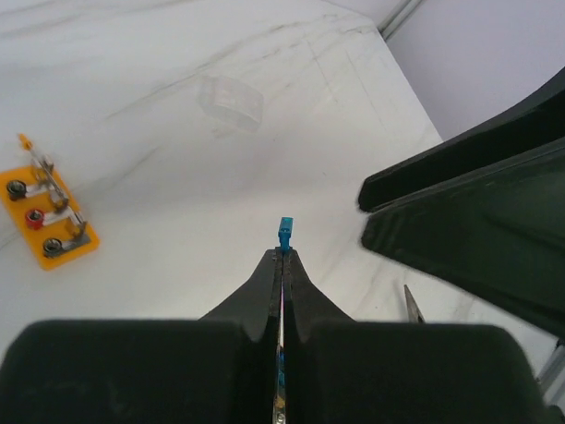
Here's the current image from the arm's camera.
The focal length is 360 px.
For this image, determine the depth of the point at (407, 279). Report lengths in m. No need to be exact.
0.44
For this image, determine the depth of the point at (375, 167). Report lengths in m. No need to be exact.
0.52
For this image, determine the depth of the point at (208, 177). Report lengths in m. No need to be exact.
0.35
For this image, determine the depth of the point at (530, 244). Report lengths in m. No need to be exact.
0.10
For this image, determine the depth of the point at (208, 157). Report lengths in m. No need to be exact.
0.36
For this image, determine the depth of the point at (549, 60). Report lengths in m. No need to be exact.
0.60
